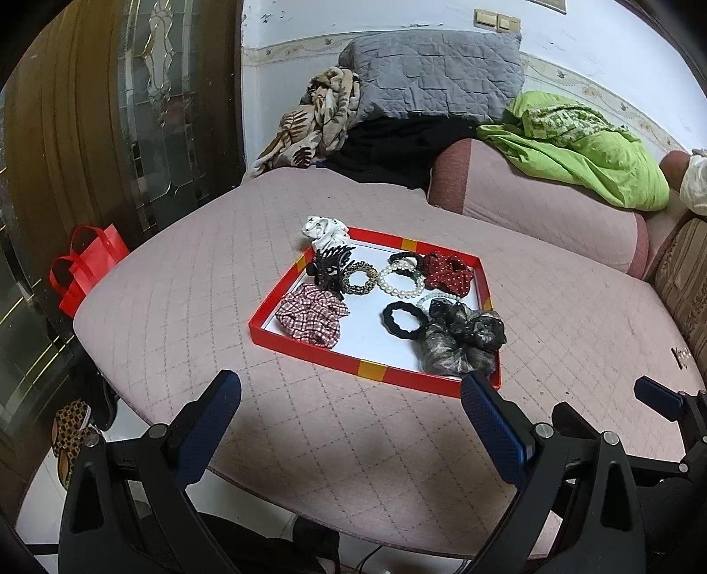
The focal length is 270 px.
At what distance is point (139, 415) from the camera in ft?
0.691

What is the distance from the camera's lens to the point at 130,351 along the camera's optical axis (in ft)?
0.862

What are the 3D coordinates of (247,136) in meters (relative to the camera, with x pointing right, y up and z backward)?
(-0.473, 0.722, -1.019)

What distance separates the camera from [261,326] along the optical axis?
29.2cm

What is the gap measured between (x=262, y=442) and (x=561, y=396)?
0.335 meters

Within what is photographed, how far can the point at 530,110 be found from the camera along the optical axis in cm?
47.1

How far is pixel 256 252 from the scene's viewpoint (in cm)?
43.6

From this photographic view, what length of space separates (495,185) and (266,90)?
1.037 meters

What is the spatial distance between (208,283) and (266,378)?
198 mm

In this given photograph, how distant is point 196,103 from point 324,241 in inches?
36.83

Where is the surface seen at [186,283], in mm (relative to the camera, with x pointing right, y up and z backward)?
(-255, 18, -365)

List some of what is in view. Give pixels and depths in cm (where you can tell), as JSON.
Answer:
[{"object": "pearl bracelet", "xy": [400, 278]}, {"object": "quilted pink worktop", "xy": [186, 300], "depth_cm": 33.5}, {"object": "grey-black organza scrunchie", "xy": [460, 340], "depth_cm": 25.0}, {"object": "green blanket", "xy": [575, 150]}, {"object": "red dotted scrunchie", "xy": [446, 272], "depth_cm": 36.4}, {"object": "white scrunchie", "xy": [325, 230], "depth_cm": 39.0}]

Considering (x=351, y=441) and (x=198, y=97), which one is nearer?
(x=351, y=441)

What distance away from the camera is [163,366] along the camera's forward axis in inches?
9.94

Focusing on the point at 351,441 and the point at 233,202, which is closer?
the point at 351,441

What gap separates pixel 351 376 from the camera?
0.855 ft

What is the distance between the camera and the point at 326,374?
261 mm

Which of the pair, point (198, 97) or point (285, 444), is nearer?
point (285, 444)
